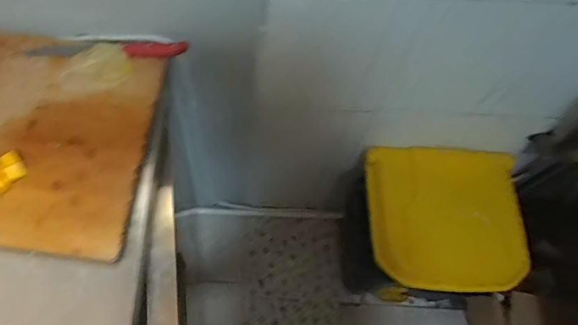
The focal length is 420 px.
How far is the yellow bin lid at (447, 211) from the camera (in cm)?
95.6
